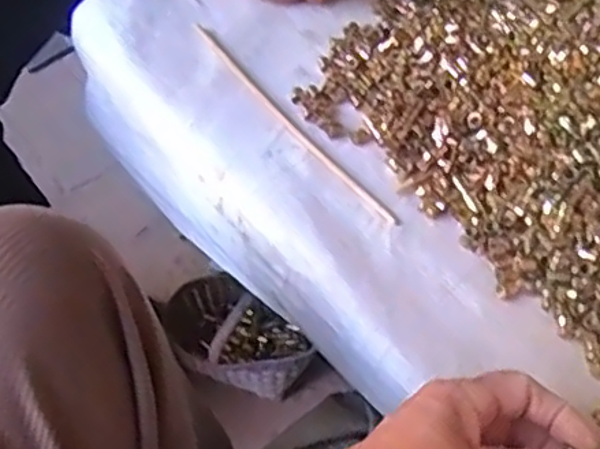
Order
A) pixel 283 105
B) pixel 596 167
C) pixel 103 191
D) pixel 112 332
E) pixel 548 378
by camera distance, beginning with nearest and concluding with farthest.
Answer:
1. pixel 112 332
2. pixel 548 378
3. pixel 596 167
4. pixel 283 105
5. pixel 103 191

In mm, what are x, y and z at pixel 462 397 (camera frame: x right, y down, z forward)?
(72, 77, 348)

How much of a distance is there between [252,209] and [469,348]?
0.159 metres

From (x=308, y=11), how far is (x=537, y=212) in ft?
0.808

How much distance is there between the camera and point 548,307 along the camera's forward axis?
45.3 cm

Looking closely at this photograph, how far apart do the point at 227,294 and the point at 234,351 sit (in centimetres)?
6.4

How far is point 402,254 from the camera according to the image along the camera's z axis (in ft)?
1.557

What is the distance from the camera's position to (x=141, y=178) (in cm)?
58.5

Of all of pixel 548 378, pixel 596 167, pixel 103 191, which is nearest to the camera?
pixel 548 378

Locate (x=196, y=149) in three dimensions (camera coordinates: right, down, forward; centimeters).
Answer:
(-6.9, -5.0, 52.3)

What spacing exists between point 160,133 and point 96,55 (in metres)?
0.086

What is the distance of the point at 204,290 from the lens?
0.869 meters

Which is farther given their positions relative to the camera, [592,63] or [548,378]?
[592,63]

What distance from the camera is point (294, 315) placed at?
1.628 ft

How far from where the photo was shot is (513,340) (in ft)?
1.455

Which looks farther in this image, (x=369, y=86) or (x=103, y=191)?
(x=103, y=191)

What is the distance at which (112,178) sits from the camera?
3.384 feet

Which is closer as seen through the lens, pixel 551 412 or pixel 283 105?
pixel 551 412

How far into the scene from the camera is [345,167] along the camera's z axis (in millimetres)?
515

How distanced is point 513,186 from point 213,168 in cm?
19.1

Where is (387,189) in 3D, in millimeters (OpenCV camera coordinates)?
(56, -23, 502)

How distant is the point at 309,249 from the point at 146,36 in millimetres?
220

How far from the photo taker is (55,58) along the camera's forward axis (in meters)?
1.146
